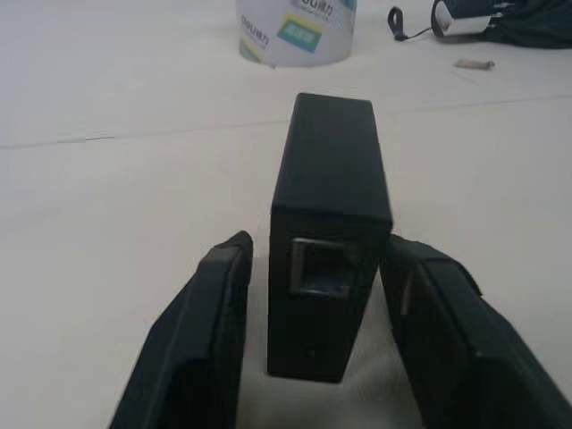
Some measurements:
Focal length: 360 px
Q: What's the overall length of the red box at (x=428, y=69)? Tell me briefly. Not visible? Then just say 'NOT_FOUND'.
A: NOT_FOUND
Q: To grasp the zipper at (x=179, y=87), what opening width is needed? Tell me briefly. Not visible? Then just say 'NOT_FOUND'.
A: NOT_FOUND
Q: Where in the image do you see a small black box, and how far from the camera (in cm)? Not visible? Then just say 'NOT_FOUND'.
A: (x=330, y=228), 7.1 centimetres
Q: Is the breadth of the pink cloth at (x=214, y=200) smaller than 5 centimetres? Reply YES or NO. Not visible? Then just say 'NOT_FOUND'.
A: NOT_FOUND
